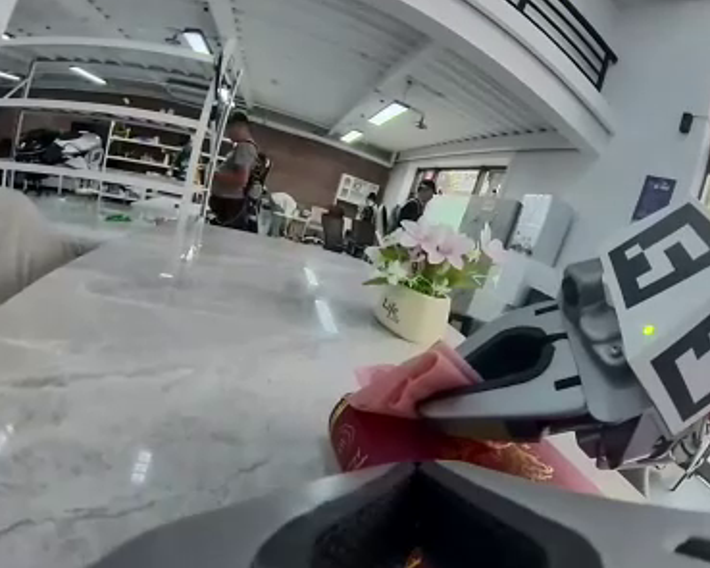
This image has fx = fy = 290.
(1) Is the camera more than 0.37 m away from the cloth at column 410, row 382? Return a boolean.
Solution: false
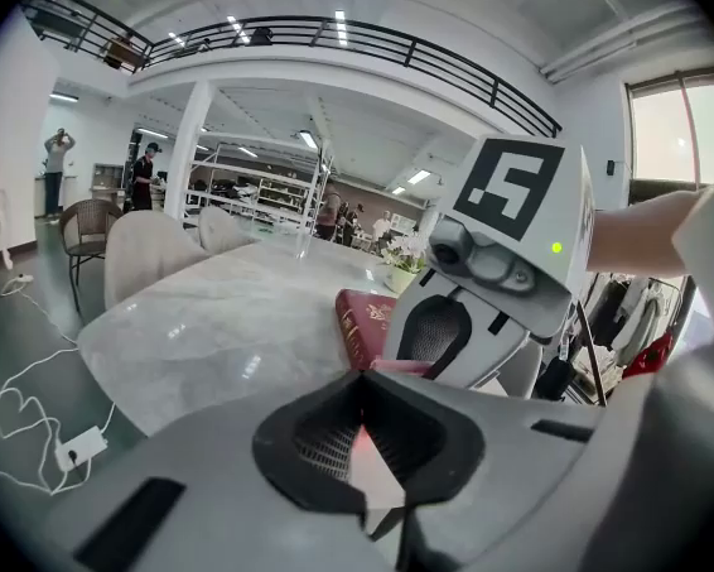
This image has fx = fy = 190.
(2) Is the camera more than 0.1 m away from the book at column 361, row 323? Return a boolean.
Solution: true
